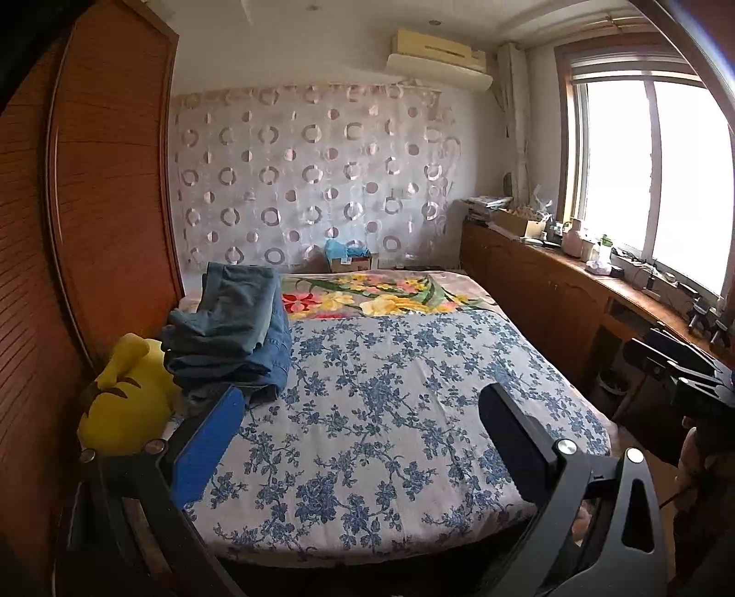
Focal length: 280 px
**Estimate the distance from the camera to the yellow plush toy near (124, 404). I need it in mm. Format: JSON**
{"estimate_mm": 406}

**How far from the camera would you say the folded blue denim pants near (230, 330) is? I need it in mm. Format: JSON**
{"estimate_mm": 360}

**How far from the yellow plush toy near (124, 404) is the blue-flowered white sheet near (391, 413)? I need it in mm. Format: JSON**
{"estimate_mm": 523}

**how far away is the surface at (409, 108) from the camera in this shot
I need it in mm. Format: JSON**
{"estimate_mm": 1780}

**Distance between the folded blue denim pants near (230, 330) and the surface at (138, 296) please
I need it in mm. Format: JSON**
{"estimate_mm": 802}

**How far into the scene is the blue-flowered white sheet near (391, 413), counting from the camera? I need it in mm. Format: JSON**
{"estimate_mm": 387}

